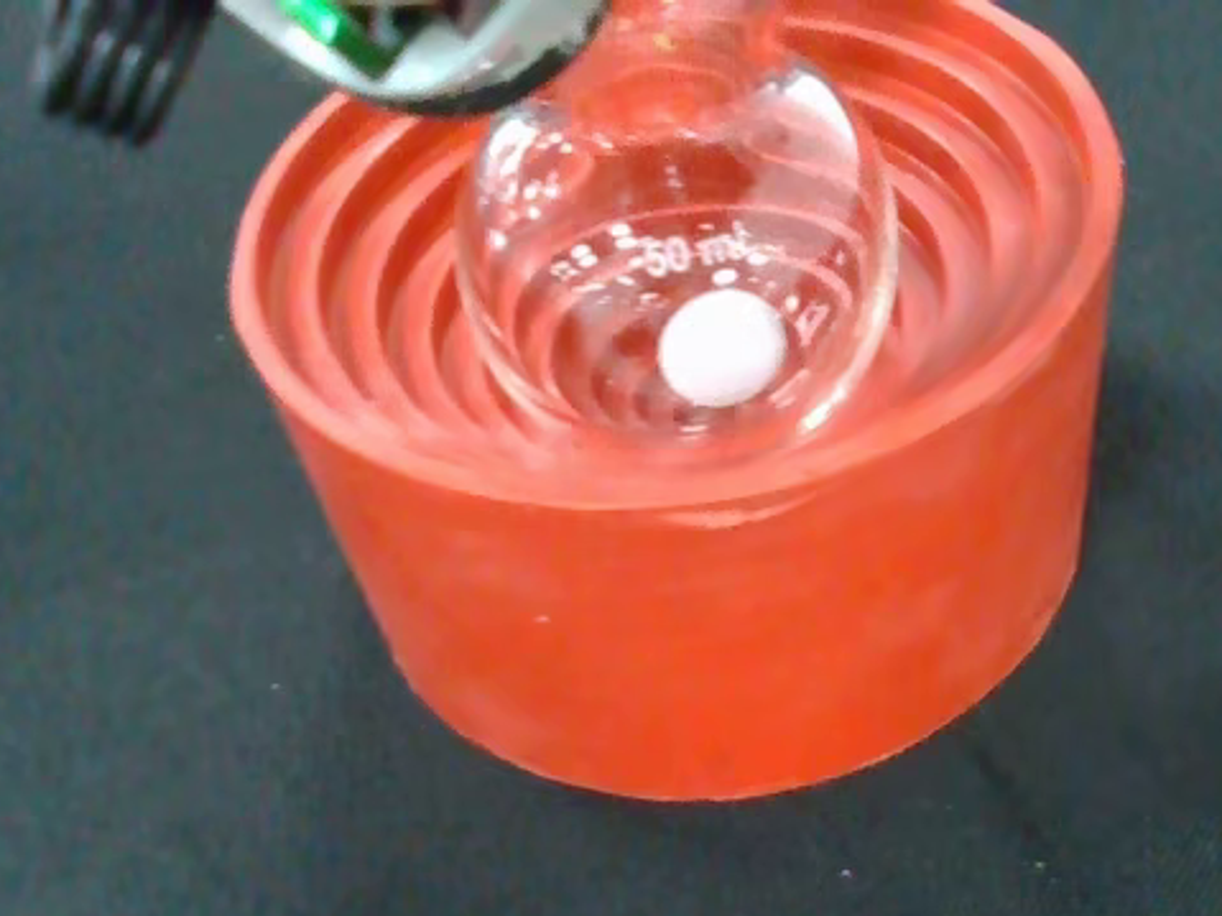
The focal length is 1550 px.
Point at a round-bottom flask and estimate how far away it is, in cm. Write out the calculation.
Pixel: (682, 243)
Endpoints: (460, 233), (896, 233)
Size in pixels = 896 - 460 = 436 px
True size ~ 4.6 cm
Depth = focal length * true size / size in pixels = 1550 * 4.6 / 436 = 16.4 cm
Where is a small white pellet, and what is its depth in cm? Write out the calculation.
Pixel: (723, 345)
Endpoints: (659, 348), (784, 348)
Size in pixels = 784 - 659 = 125 px
True size ~ 1.3 cm
Depth = focal length * true size / size in pixels = 1550 * 1.3 / 125 = 16.1 cm
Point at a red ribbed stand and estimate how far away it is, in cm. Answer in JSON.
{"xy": [687, 549], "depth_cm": 14.5}
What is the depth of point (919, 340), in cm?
17.1
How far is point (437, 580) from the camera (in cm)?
15.9
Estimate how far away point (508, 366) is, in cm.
16.4
